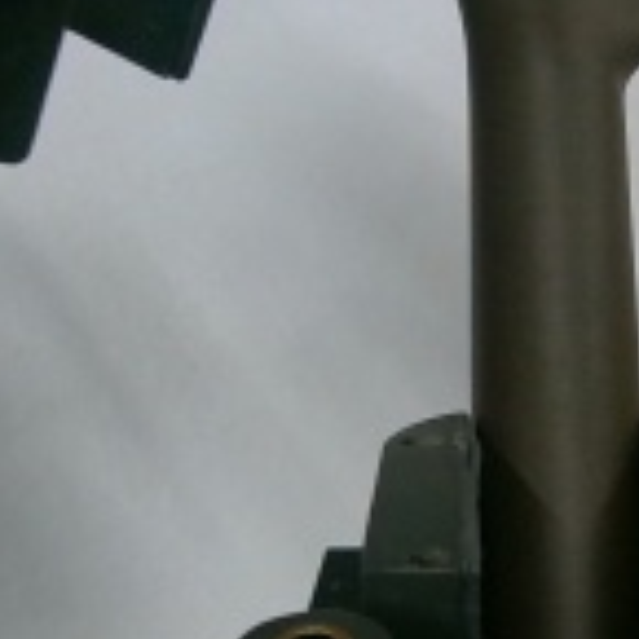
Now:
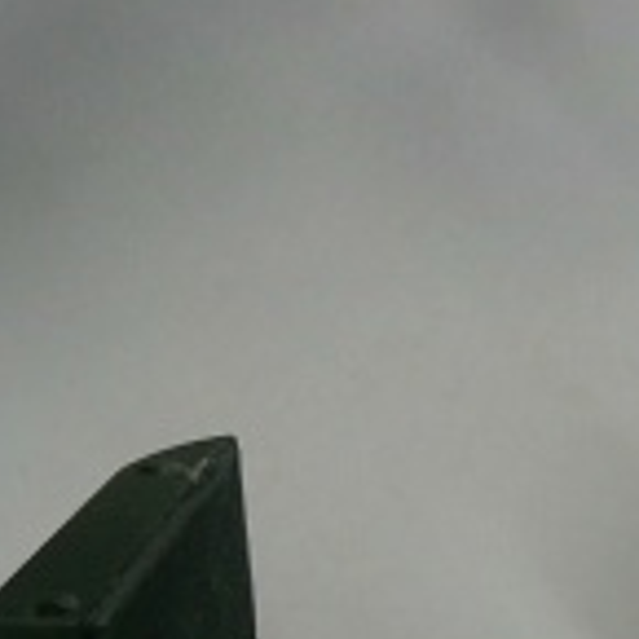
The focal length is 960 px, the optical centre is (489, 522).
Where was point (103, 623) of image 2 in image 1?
on the gripper
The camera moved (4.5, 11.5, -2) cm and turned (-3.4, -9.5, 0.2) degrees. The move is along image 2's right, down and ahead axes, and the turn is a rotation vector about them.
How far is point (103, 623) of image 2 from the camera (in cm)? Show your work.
Same point in image 1: it moves with the camera, so can't triangulate
Depth by eye: about 7.0 cm
